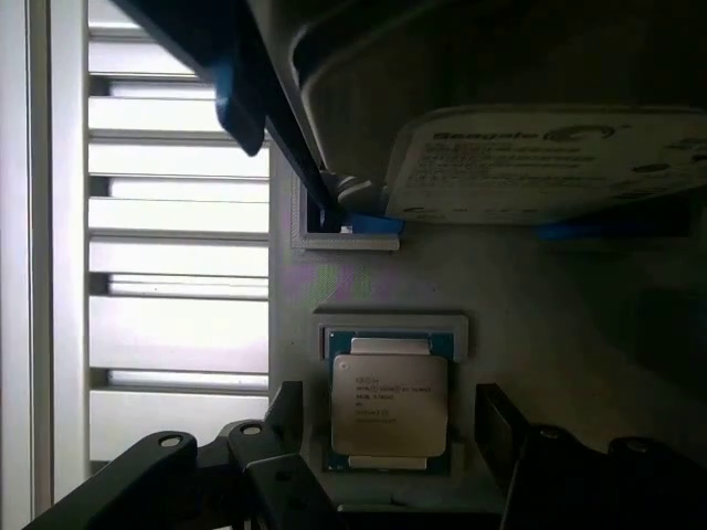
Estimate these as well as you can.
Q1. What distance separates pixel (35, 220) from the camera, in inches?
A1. 7.0 in

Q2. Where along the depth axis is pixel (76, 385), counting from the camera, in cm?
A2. 18.0 cm

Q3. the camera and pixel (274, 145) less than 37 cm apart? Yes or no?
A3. yes

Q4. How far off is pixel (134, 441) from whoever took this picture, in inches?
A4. 7.1 in

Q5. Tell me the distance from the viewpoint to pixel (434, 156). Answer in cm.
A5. 6.3 cm

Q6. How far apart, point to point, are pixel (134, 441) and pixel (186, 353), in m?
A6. 0.043 m

